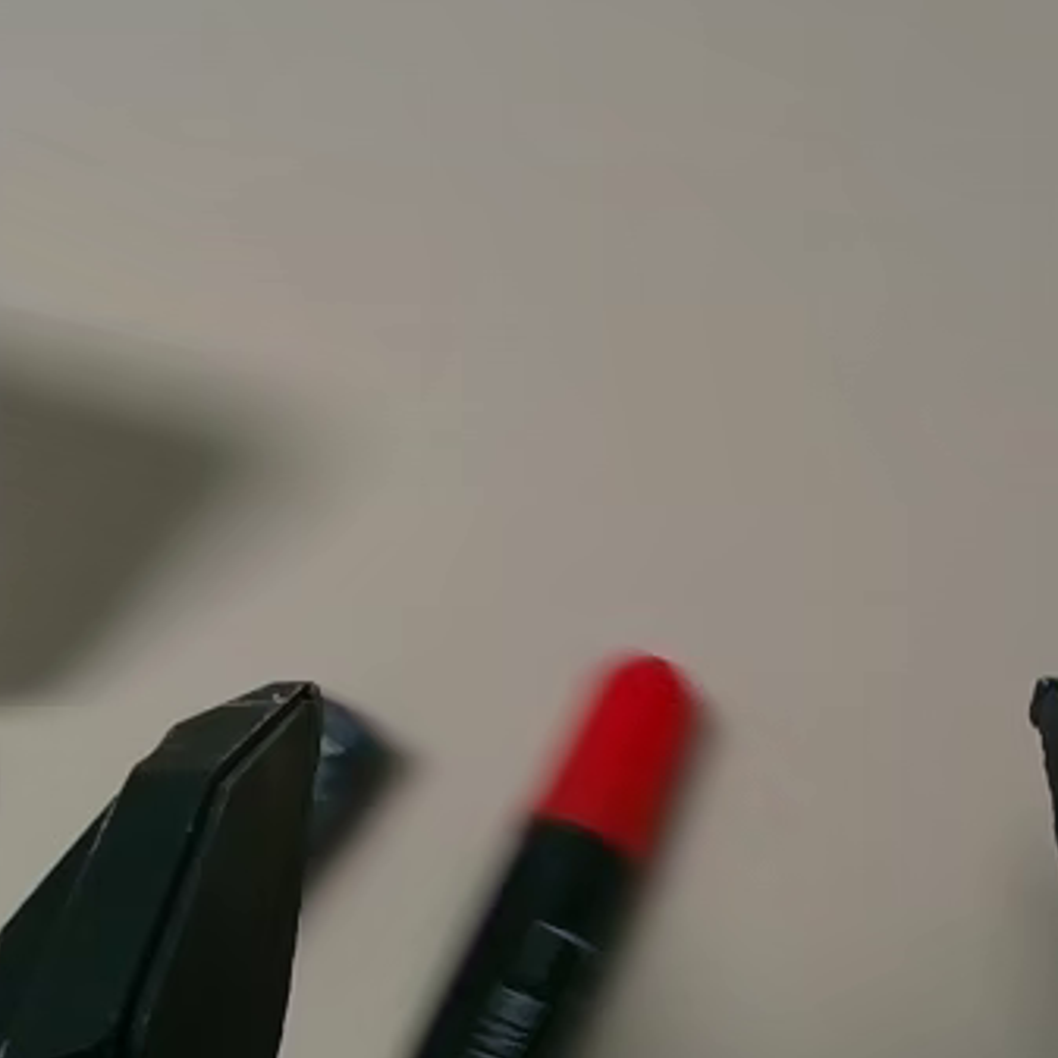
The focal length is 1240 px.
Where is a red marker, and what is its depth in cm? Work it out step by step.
Location: (538, 924)
Edge pixels: (489, 908), (597, 959)
Size in the image = √((597 − 489)² + (959 − 908)²) = 119 px
Actual size ≈ 1.6 cm
Depth = focal length × actual size ÷ size in the image = 1240 × 1.6 ÷ 119 = 16.7 cm
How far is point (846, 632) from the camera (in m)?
0.20
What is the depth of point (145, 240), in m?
0.26
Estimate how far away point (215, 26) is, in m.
0.31
